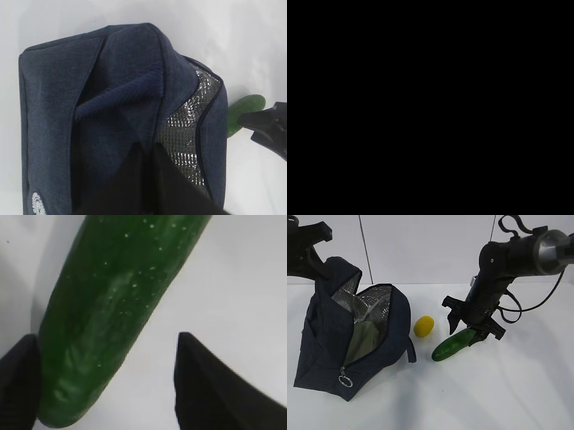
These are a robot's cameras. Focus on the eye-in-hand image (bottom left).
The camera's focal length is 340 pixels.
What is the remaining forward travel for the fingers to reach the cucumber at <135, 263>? Around 0.019 m to go.
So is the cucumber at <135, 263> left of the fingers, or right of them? Right, as far as I can tell.
